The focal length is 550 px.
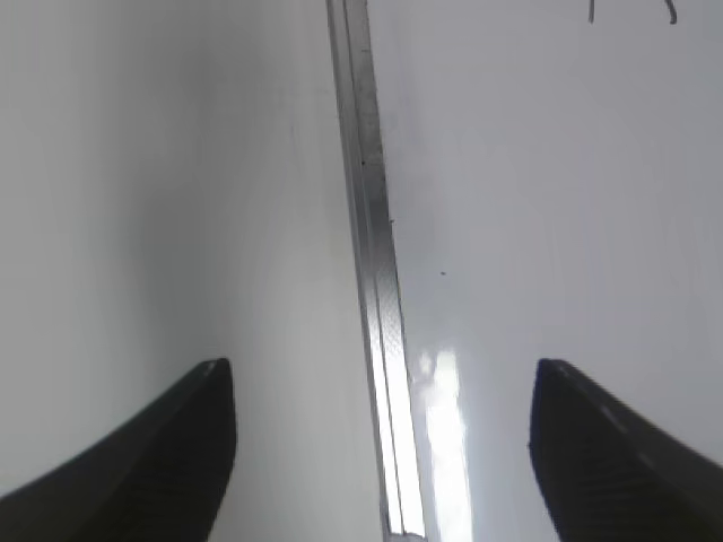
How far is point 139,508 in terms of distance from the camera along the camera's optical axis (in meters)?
0.077

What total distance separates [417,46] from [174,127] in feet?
0.415

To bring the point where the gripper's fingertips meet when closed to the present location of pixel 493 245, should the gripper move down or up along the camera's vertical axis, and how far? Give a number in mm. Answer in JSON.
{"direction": "up", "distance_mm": 35}

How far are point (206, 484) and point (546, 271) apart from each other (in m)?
0.214

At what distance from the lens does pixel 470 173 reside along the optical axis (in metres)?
0.277

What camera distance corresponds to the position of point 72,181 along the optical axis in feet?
0.898

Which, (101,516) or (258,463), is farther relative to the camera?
(258,463)

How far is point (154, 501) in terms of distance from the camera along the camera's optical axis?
0.270ft

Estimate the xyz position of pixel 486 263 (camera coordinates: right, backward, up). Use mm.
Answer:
(62, -277, -6)

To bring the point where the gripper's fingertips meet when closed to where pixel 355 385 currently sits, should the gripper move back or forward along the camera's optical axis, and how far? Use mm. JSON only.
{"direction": "forward", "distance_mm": 156}

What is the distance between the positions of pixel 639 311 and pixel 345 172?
16.2 centimetres

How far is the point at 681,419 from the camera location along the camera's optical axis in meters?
0.280

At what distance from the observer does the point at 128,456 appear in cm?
8.1

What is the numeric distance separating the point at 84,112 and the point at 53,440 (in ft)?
0.527

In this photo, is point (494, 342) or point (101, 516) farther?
point (494, 342)

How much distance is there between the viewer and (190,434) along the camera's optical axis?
0.095 metres

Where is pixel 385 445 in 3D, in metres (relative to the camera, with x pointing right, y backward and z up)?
(0.012, -0.276, -0.096)

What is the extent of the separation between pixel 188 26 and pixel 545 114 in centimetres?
18.2

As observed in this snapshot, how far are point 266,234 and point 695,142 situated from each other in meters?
0.219

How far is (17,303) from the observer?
27.2 cm

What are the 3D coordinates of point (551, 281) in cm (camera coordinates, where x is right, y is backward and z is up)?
(9.5, -27.8, -1.5)

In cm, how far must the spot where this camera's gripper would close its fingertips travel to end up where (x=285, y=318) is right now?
16.0

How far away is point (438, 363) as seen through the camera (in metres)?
0.276

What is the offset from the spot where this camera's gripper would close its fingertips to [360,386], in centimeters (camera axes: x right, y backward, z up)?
(-0.3, -15.6, -3.5)
